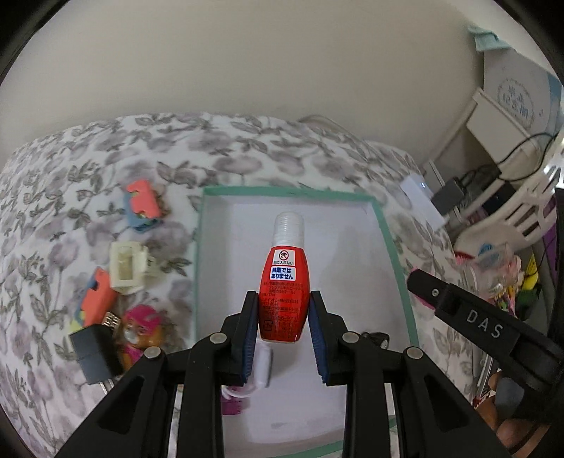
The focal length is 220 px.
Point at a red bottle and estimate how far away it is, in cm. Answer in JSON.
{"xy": [282, 300], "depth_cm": 10.6}
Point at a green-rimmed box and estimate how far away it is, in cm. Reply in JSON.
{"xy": [394, 260], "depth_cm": 24.4}
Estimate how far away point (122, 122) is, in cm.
30.8
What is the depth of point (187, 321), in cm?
19.0
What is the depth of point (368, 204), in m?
0.293
